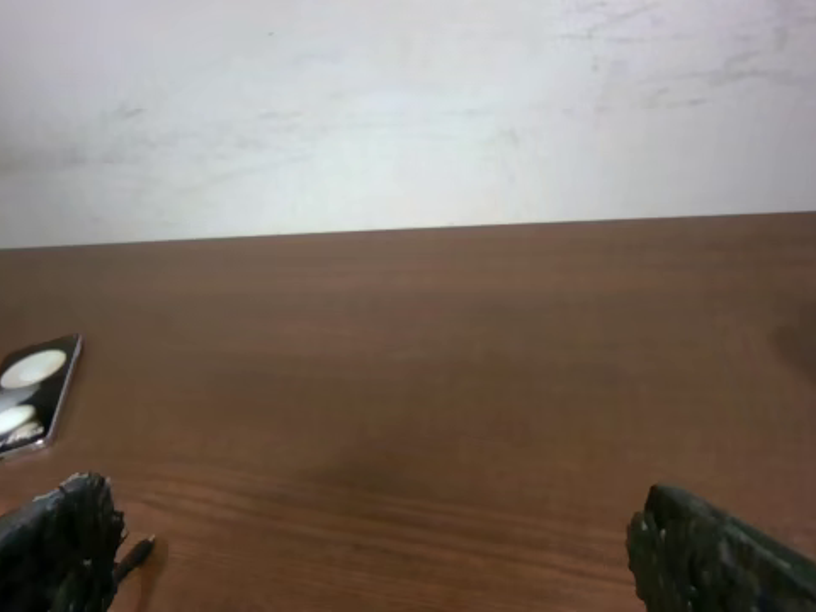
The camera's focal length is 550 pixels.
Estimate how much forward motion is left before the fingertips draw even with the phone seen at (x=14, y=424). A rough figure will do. Around 11 in to go.
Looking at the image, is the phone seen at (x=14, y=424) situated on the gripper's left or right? The answer is left.
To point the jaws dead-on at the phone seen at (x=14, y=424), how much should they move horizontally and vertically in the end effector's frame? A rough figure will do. It's 11 in to the left and 7 in down in the gripper's frame.
